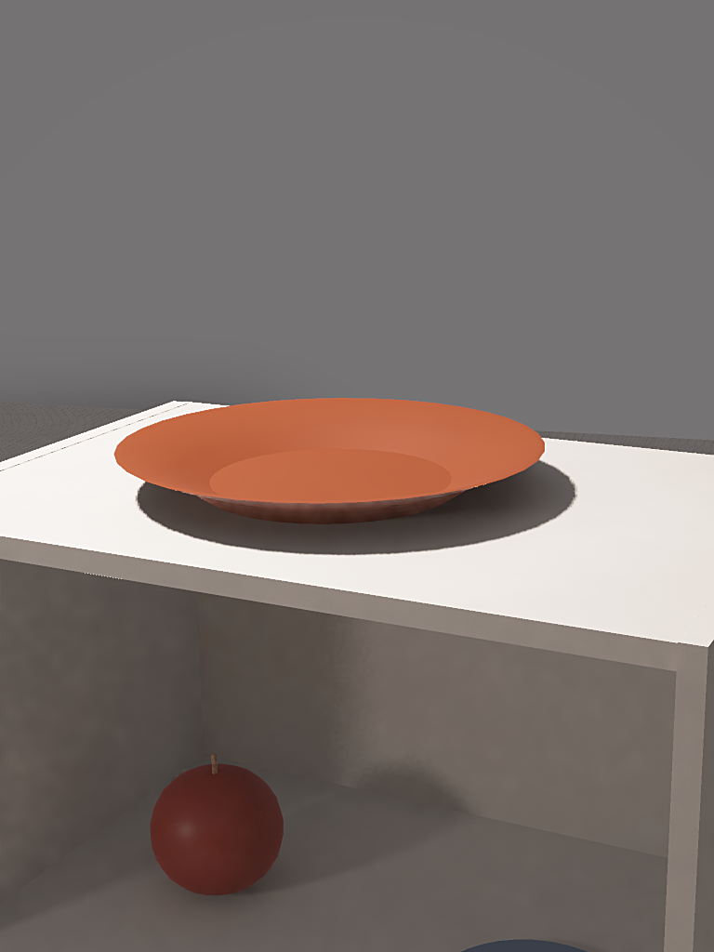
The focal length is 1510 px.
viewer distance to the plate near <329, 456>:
71.2 centimetres
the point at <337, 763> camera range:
86.1 centimetres
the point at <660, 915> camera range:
72.7 centimetres
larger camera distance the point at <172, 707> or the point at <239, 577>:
the point at <172, 707>
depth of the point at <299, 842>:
80.0 centimetres
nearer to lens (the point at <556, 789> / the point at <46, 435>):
the point at <556, 789>
